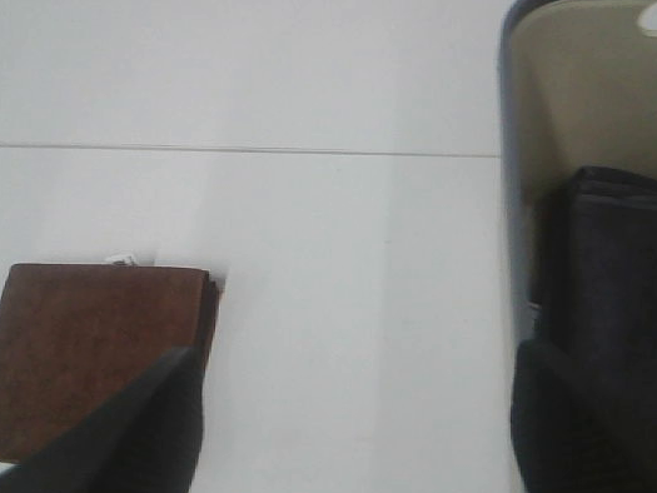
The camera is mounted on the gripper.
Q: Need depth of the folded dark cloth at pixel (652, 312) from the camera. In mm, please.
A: 396 millimetres
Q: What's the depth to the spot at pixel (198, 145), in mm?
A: 570 millimetres
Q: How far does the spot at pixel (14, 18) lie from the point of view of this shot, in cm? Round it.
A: 68 centimetres
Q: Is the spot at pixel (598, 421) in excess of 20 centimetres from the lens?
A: No
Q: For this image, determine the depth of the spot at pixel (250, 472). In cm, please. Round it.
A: 44 centimetres
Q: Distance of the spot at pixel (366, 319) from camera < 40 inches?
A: Yes
